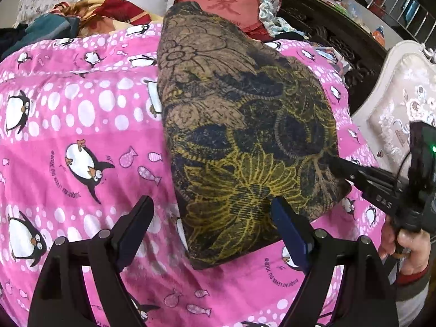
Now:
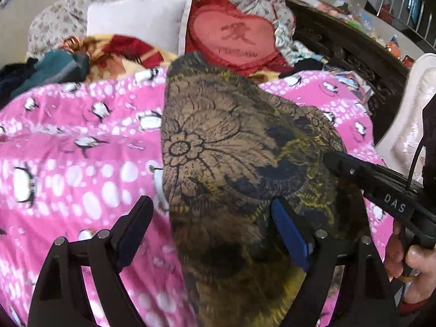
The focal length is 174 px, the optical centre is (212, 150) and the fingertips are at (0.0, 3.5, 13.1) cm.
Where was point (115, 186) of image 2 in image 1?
[112, 92]
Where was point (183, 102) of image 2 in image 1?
[180, 29]
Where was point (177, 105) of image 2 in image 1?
[175, 31]
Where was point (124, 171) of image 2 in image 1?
[120, 83]
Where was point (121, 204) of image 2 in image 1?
[115, 106]
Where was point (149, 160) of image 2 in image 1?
[144, 77]
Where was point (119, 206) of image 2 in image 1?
[113, 109]
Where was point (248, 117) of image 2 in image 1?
[233, 42]
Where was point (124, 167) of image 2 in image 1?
[121, 80]
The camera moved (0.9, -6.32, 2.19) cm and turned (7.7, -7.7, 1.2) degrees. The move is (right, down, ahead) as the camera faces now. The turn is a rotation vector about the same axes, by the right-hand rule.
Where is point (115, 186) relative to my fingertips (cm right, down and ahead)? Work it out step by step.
Same point in image 1: (112, 92)
Lens distortion: too large to triangulate
Depth by eye ≈ 13.2 cm
Right of the camera ≈ -8.4 cm
Down from the camera ≈ 3.1 cm
Offset = (right, down, depth) - fingertips = (-8.4, 3.1, 13.2) - (0.0, 3.5, 13.1) = (-8.4, -0.4, 0.1) cm
Is that point where the fingertips would close? no
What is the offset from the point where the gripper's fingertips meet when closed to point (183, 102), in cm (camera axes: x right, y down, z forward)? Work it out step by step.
Same point in image 1: (180, 29)
Lens distortion: too large to triangulate
Depth by eye ≈ 14.6 cm
Right of the camera ≈ -2.5 cm
Down from the camera ≈ -4.2 cm
Offset = (right, down, depth) - fingertips = (-2.5, -4.2, 14.6) - (0.0, 3.5, 13.1) = (-2.5, -7.7, 1.5) cm
Is that point where the fingertips would close? no
